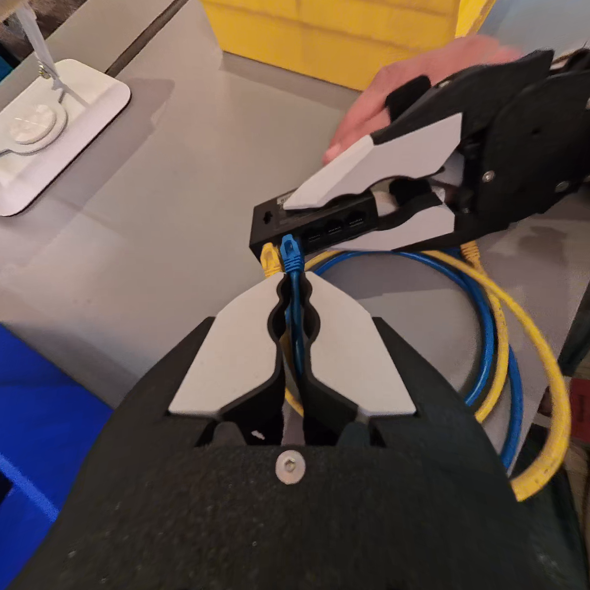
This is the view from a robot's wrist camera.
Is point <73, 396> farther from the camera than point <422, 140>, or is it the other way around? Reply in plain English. When point <73, 396> and point <422, 140> are compared by camera distance, the farther is point <73, 396>.
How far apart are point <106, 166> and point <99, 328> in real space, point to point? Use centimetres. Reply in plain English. Point <106, 166> and point <99, 328> are 19.9 centimetres apart.
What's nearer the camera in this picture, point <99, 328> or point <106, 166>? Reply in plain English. The nearer to the camera, of point <99, 328> and point <106, 166>, is point <99, 328>.
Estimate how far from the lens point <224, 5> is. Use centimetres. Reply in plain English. The distance from the camera to point <224, 5> comes out to 26.7 centimetres.
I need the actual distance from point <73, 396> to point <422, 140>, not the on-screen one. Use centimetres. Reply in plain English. The distance separating point <73, 396> and point <422, 140> is roughly 30.0 centimetres.
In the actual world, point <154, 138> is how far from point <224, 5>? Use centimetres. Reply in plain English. The segment joining point <154, 138> and point <224, 5> has a length of 15.8 centimetres.
